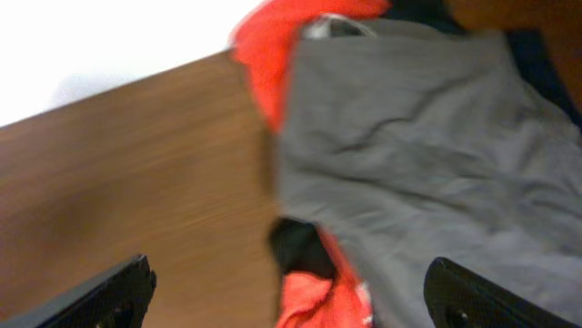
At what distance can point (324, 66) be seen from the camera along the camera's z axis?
34.8 cm

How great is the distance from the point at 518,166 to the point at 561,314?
142 mm

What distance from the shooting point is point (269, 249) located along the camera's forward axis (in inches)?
14.40

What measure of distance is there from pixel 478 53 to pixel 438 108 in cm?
9.2

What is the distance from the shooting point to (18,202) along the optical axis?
426 millimetres

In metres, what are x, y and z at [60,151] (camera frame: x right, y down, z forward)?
(-0.345, -0.017, 0.443)

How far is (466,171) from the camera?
0.313m

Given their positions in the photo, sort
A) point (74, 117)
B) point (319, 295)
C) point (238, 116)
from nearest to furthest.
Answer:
point (319, 295)
point (238, 116)
point (74, 117)

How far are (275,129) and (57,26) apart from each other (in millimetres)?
285

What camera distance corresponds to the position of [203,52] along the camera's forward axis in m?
0.450

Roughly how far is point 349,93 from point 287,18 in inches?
5.23

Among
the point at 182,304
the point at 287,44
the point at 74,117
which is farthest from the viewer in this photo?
the point at 74,117

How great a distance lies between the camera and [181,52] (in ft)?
1.436

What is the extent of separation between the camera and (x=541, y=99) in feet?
1.106

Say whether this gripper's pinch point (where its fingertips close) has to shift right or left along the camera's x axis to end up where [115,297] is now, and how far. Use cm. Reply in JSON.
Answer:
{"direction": "left", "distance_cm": 4.5}

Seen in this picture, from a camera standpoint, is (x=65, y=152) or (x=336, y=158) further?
(x=65, y=152)

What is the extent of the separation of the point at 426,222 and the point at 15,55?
1.704 ft

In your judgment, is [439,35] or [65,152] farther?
[65,152]

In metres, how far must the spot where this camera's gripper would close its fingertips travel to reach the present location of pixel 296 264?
0.258

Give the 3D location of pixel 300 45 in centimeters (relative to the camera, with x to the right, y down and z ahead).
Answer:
(1.5, -14.8, 37.1)

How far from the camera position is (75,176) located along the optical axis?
0.428m

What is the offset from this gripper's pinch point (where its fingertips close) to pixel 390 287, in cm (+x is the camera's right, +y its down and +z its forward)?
(9.8, 8.4, 18.6)

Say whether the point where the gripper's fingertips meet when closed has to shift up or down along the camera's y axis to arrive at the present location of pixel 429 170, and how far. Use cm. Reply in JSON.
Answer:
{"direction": "up", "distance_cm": 2.6}

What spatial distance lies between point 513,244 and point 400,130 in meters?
0.157

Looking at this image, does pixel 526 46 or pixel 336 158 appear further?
pixel 526 46

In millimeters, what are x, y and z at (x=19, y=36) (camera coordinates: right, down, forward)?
(-316, -148, 344)

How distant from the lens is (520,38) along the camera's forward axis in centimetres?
39.0
